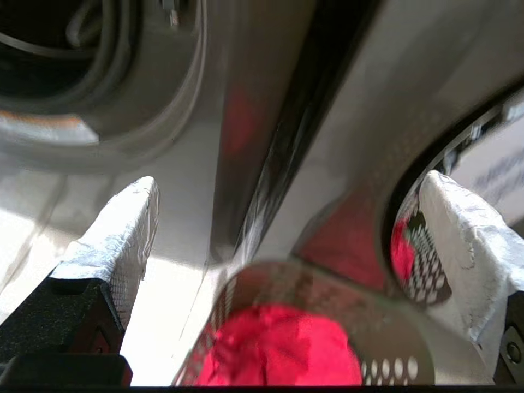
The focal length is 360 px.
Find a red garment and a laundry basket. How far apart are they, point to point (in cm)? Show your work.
Red garment: at (280, 345), depth ≈ 52.8 cm
Laundry basket: at (288, 283), depth ≈ 49.6 cm
Difference in the image plane ≈ 10.2 cm
Depth difference = 52.8 - 49.6 = 3.2 cm
Straight-line distance = √(difference in the image plane² + depth difference²) = √(10.2² + 3.2²) = 10.7 cm
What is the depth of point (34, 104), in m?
0.40
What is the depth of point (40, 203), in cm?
57.9
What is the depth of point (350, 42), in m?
0.22
